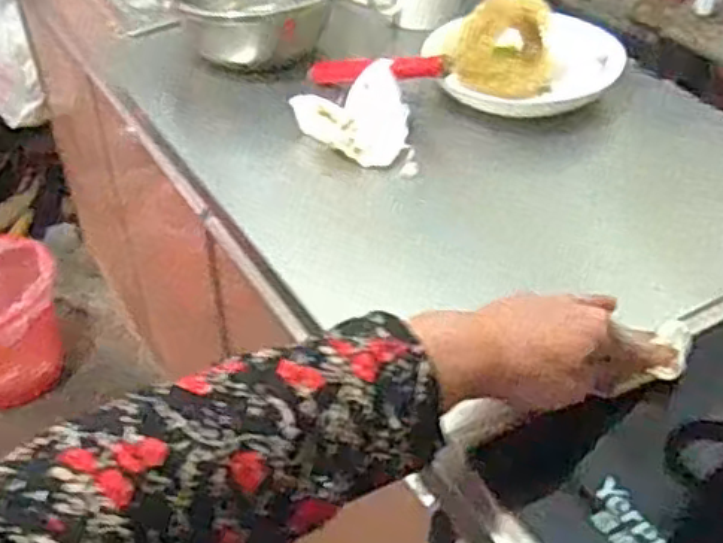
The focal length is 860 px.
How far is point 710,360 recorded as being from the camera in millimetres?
661

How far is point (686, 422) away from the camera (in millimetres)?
661

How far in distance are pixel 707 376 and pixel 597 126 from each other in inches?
11.53

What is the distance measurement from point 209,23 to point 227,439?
639 mm

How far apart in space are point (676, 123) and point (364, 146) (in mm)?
313

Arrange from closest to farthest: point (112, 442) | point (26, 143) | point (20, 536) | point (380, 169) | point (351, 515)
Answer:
1. point (20, 536)
2. point (112, 442)
3. point (380, 169)
4. point (351, 515)
5. point (26, 143)

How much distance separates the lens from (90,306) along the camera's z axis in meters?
1.745

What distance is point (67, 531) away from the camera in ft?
0.931

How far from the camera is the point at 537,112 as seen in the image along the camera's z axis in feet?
2.685

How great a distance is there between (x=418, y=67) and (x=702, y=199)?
0.307m

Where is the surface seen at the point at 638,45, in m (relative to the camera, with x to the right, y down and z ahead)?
(0.304, -0.248, 0.961)

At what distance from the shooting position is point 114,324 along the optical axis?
1705 millimetres

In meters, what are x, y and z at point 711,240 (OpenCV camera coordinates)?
(0.337, -0.030, 0.851)

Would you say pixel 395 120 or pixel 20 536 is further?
pixel 395 120

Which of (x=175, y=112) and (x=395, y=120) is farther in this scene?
(x=175, y=112)

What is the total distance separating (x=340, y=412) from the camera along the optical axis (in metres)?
0.377

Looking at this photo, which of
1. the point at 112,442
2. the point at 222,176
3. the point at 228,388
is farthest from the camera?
the point at 222,176

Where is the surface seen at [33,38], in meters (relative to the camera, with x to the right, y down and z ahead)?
(-0.576, -0.410, 1.485)

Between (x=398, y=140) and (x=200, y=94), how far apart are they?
0.272 metres

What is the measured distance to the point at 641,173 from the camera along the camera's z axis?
860 mm

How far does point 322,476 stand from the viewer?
376 mm

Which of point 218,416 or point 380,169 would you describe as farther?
point 380,169

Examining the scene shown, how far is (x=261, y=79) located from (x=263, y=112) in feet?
0.113
